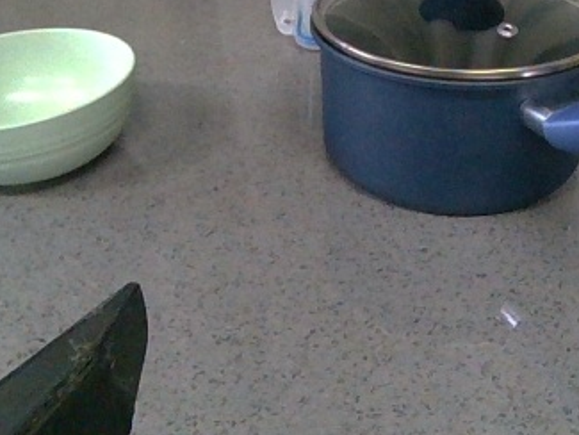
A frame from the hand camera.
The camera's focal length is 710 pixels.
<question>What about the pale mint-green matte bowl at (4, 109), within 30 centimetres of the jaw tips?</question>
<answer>No.</answer>
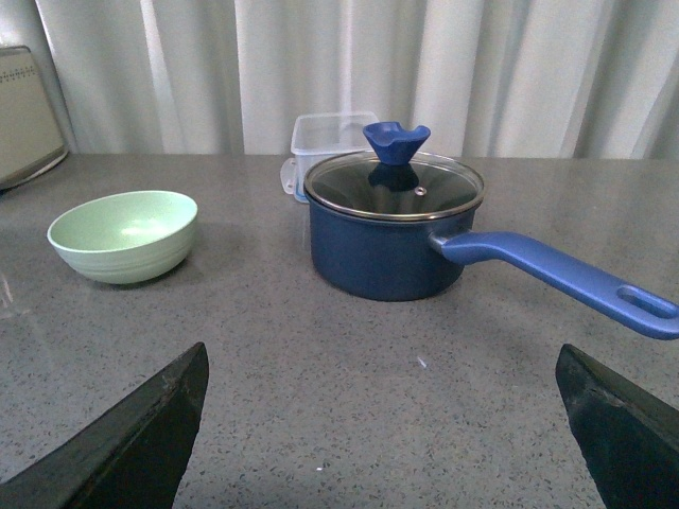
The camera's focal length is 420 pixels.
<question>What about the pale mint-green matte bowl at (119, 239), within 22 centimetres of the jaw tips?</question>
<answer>No.</answer>
